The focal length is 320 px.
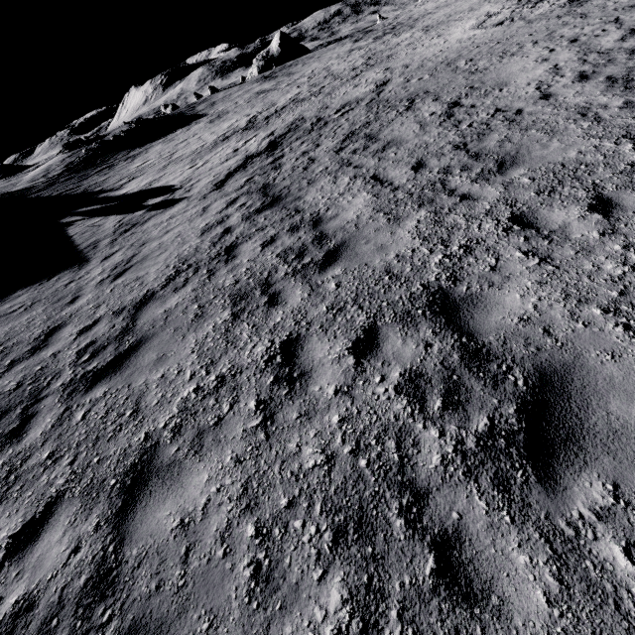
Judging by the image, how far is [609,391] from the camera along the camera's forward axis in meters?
2.82

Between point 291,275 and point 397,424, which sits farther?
point 291,275

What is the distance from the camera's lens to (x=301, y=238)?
269 inches

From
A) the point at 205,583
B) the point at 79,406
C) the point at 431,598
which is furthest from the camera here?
the point at 79,406

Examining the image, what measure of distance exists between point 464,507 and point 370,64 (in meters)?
28.9

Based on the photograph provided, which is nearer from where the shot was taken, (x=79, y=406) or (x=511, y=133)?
(x=79, y=406)

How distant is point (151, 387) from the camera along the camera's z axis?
4520 mm

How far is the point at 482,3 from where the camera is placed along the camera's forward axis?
2723 centimetres

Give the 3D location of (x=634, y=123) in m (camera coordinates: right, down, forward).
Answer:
(5.98, -3.66, 5.98)

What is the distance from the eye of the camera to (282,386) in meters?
3.85

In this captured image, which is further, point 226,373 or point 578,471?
point 226,373

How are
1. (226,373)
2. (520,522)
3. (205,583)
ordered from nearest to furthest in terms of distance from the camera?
(520,522)
(205,583)
(226,373)

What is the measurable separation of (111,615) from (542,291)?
5.31m

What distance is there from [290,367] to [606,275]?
393 centimetres

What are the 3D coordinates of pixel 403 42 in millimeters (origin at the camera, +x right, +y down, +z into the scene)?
(7134, -22886, 26391)

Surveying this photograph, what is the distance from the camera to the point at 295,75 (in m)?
37.6

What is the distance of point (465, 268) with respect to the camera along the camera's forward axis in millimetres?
4582

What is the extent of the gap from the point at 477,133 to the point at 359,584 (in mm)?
9554

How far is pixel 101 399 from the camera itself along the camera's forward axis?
15.2ft

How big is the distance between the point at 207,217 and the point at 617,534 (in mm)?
10405

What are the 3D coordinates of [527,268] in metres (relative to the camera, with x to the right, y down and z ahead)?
(2.78, -0.65, 4.21)

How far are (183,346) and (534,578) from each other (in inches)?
189

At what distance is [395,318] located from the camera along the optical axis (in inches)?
166
